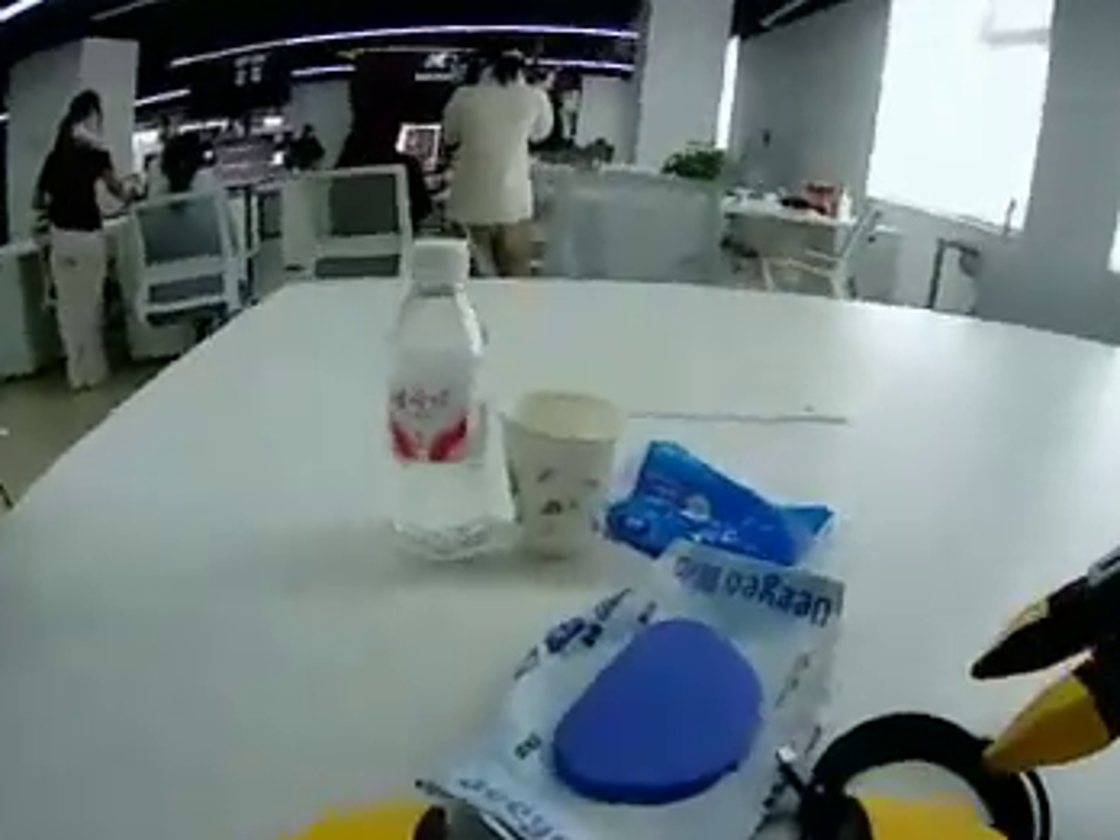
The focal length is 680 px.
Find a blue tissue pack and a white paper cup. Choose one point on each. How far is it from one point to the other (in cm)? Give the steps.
Blue tissue pack: at (661, 725), depth ~ 27.5 cm
White paper cup: at (568, 516), depth ~ 37.8 cm
Difference across the image ~ 10.0 cm
Depth difference = 37.8 - 27.5 = 10.3 cm
Straight-line distance = sqrt(difference across the image**2 + depth difference**2) = sqrt(10.0**2 + 10.3**2) = 14.4 cm
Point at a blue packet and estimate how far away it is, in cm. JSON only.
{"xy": [680, 500], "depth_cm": 43.5}
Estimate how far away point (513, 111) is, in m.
2.501
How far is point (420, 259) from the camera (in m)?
0.308
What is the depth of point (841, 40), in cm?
414.5
